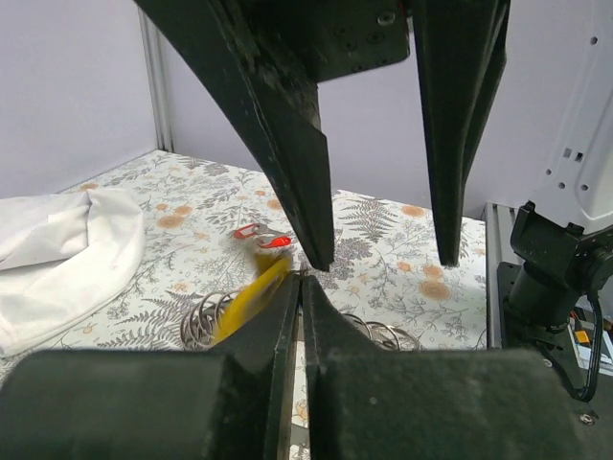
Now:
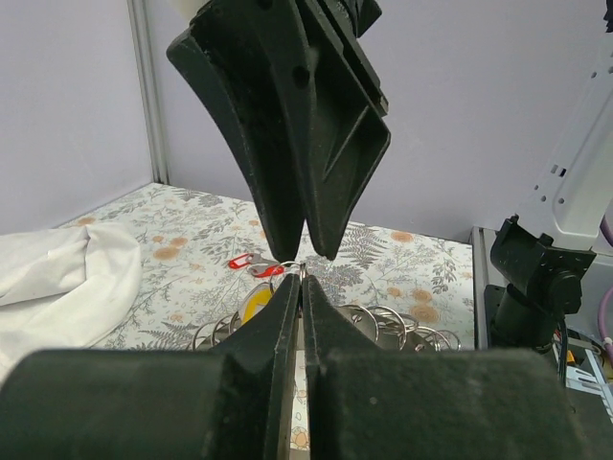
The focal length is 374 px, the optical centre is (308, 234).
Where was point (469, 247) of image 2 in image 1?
[482, 224]
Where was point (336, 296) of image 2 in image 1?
[344, 269]
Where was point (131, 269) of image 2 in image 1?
[134, 237]
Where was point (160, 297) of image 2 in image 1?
[164, 266]
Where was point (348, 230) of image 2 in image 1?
[357, 204]
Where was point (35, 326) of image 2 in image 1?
[36, 291]
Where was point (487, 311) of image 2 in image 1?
[499, 289]
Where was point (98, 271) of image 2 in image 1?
[100, 238]
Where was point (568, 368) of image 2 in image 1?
[582, 349]
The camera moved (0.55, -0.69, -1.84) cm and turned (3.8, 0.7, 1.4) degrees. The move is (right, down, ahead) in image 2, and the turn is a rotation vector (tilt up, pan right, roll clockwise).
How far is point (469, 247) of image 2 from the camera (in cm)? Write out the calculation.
Same point in image 1: (482, 224)
Lens distortion: small
Without the rotation = (482, 224) rotated by (-3.8, -0.7, -1.4) degrees = (476, 245)
Disparity in x = 476 - 469 = 7 px, too small to triangulate
Estimated depth ~ 66.2 cm
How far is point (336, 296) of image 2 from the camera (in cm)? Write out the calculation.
Same point in image 1: (344, 269)
Lens distortion: small
Without the rotation = (344, 269) rotated by (-3.8, -0.7, -1.4) degrees = (341, 293)
Disparity in x = 341 - 336 = 5 px, too small to triangulate
Estimated depth ~ 52.3 cm
